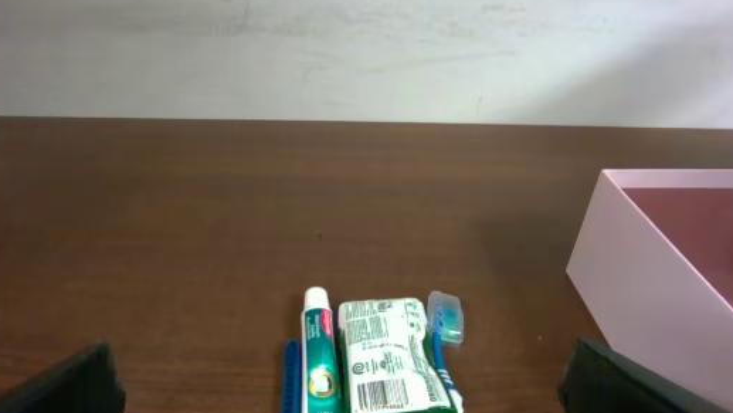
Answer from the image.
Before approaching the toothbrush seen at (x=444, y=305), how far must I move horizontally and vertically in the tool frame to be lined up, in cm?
Shift 6.9 cm to the right and 13.3 cm down.
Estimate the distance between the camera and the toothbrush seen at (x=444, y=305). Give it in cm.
I'd estimate 32.0 cm.
